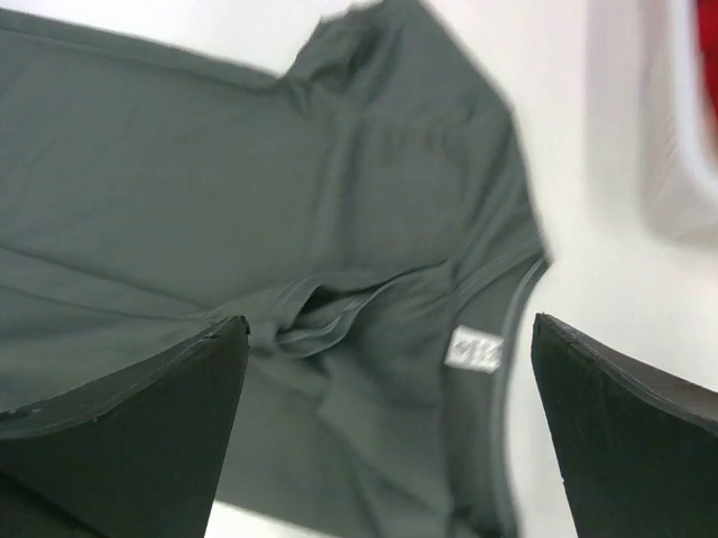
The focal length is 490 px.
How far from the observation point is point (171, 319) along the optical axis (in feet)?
1.04

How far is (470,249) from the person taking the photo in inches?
12.67

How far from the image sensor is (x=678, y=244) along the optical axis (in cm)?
31.6

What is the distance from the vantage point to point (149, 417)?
9.2cm

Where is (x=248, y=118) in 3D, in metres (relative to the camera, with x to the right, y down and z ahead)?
(-0.082, -0.113, 0.370)

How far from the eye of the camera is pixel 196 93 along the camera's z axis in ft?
1.25

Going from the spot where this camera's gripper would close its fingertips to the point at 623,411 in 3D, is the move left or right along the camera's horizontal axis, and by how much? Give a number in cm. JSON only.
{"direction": "right", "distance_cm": 4.0}

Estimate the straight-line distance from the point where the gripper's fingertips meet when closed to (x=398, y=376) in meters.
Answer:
0.15

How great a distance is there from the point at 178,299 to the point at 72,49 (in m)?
0.24

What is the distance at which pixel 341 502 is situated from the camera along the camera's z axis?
273 millimetres

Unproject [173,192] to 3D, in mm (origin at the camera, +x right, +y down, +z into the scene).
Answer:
(-130, -54, 351)

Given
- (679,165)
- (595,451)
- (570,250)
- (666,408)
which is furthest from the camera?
(570,250)

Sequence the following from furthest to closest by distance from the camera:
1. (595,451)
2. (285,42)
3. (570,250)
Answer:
1. (285,42)
2. (570,250)
3. (595,451)

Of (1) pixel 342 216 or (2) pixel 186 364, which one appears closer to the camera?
(2) pixel 186 364

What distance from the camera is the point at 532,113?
359 millimetres

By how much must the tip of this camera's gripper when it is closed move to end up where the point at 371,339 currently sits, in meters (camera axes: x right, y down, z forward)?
(-0.001, 0.026, 0.155)

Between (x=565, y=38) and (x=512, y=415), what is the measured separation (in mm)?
305

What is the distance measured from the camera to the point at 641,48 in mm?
377

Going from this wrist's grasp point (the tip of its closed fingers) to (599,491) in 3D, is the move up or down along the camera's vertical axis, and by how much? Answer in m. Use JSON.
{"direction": "down", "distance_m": 0.029}

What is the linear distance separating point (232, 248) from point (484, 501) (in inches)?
8.76

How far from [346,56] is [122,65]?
0.579 feet

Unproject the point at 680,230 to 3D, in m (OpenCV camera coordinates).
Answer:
(0.217, -0.026, 0.311)

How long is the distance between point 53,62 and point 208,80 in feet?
0.41

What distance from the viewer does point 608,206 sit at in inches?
12.92

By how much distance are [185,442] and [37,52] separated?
0.42 meters

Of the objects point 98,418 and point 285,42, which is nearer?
point 98,418

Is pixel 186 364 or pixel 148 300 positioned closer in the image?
pixel 186 364
